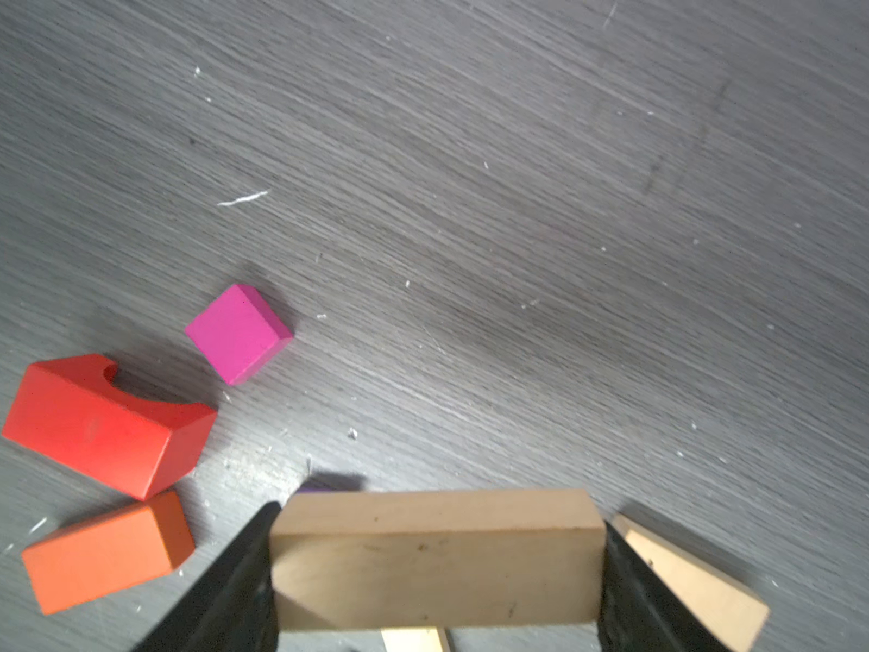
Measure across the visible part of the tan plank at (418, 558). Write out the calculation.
Real size ≈ 6.6 cm
Opposite edges: (272, 562), (603, 555)
Size in pixels = √((603 - 272)² + (562 - 555)²) = 331 px
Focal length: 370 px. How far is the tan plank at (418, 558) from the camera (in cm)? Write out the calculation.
Distance = focal length · real size / size in pixels = 370 · 6.6 / 331 = 7.4 cm
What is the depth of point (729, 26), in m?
0.169
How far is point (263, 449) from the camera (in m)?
0.172
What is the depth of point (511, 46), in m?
0.168
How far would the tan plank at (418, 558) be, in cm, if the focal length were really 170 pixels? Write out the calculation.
Distance = focal length · real size / size in pixels = 170 · 6.6 / 331 = 3.4 cm
